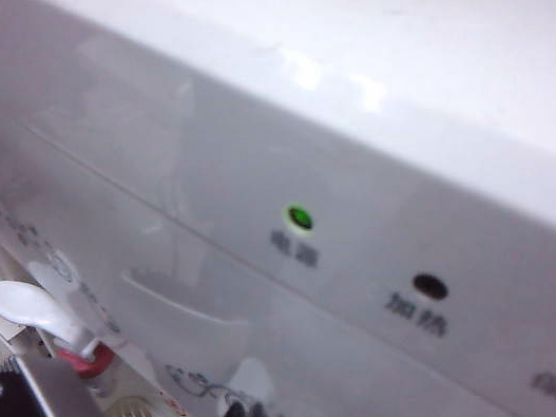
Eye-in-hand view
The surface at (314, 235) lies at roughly 3.3in from the camera.
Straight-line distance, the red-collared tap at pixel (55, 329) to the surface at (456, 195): 8.5in.
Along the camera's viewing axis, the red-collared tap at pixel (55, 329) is 8.9in out.
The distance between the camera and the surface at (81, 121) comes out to 4.4in.
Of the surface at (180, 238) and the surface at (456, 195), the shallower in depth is the surface at (456, 195).
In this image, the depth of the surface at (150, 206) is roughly 4.5in.
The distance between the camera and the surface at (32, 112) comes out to 5.0in.
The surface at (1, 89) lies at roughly 5.1in from the camera.
